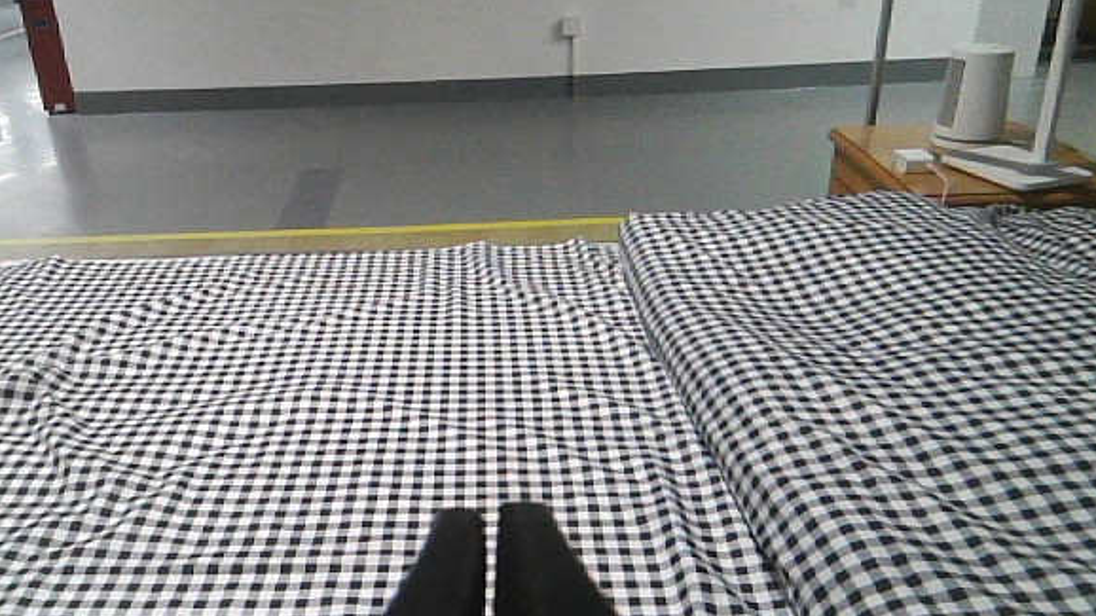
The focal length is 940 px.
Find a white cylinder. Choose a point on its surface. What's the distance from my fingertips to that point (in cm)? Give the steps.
Where the fingertips would meet: pixel (492, 570), depth: about 12.0 cm
White cylinder: pixel (973, 110), depth: about 183.1 cm
Forward = object depth - fingertip depth = 183.1 - 12.0 = 171.1 cm
Right of the fingertips: about 93.5 cm
Down from the fingertips: about -46.8 cm
Distance = sqrt(forward^2 + right^2 + down^2) = sqrt(171.1^2 + 93.5^2 + (-46.8)^2) = 200.5 cm
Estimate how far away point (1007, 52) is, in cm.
178.4
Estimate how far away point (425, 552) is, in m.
0.10
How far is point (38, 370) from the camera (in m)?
1.13
